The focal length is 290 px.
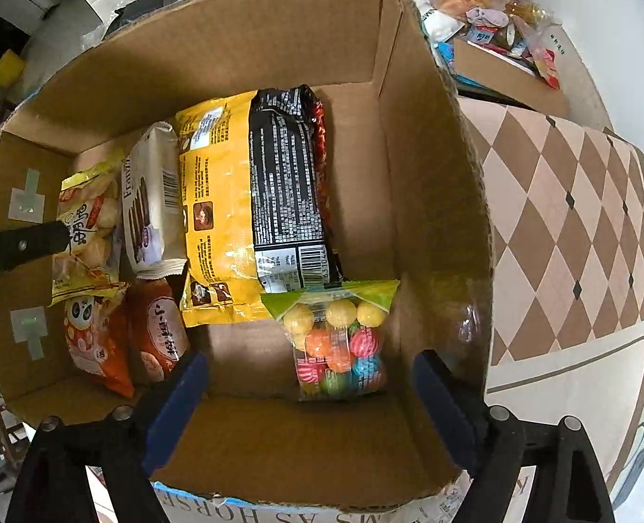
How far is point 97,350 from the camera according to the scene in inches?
6.22

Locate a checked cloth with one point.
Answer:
(570, 218)

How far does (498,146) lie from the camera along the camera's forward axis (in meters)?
0.193

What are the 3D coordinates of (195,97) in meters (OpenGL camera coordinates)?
(-0.096, 0.128, -0.184)

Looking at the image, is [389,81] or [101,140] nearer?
[389,81]

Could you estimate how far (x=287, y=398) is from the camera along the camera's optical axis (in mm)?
186

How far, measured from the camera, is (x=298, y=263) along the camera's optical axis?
6.29 inches

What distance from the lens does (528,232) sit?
0.624ft

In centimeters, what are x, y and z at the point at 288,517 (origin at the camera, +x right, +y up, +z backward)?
(-2.8, -23.9, -19.2)

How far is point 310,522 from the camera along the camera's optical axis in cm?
19.1

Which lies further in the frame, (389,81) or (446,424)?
(389,81)

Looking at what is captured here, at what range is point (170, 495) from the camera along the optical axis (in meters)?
0.200

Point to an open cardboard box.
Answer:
(434, 199)

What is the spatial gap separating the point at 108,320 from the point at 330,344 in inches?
6.37

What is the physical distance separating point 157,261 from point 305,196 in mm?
100

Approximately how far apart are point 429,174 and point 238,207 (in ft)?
0.337

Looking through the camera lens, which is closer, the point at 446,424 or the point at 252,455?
the point at 446,424

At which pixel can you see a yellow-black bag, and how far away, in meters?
[255, 213], 0.159 meters

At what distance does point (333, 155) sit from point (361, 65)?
0.072 meters

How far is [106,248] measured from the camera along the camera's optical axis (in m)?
0.179
